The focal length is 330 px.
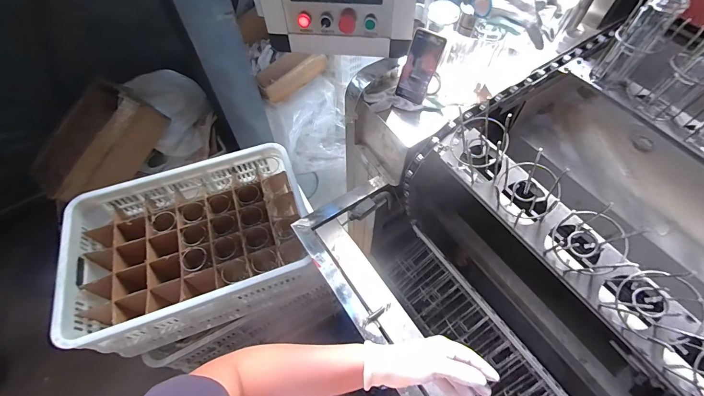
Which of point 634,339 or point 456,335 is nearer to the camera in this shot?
point 634,339

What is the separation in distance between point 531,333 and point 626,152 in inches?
36.80

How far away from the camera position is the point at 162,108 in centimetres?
167.9

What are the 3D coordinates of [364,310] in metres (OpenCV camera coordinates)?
(0.027, 0.251, 0.724)

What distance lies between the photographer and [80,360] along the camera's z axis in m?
1.72

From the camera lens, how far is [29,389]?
1.59m

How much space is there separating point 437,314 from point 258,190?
652mm

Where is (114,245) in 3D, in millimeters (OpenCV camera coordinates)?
(-656, 132, 900)

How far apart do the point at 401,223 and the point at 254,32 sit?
1457mm

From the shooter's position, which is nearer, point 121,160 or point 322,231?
point 322,231

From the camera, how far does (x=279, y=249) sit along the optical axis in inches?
35.29

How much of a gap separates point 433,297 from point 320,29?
2.661 feet

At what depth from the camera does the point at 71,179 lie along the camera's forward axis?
140.0cm

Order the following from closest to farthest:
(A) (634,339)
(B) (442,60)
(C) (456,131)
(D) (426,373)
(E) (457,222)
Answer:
1. (D) (426,373)
2. (A) (634,339)
3. (C) (456,131)
4. (B) (442,60)
5. (E) (457,222)

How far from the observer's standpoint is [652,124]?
721mm

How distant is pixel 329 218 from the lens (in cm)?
85.8

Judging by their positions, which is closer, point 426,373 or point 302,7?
point 426,373

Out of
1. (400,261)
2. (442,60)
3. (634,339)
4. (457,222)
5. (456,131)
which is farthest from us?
(457,222)

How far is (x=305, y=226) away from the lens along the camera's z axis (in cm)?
83.2

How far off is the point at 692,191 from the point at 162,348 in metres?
1.52

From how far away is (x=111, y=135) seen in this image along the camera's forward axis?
1.38 m

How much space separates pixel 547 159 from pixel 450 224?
0.47 meters

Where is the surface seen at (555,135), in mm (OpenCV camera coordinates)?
(580, -177, 930)
